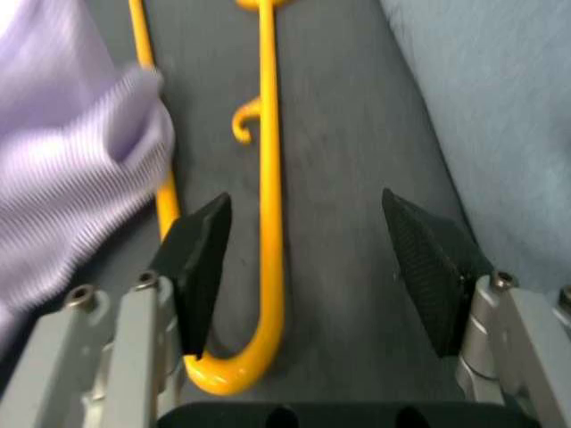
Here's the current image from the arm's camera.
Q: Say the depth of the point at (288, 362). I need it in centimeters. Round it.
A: 15 cm
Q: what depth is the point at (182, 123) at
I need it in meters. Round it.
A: 0.21 m
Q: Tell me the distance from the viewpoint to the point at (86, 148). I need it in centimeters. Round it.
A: 15 cm
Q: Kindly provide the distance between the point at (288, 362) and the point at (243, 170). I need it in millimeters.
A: 93 mm
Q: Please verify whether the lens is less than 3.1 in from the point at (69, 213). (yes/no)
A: no
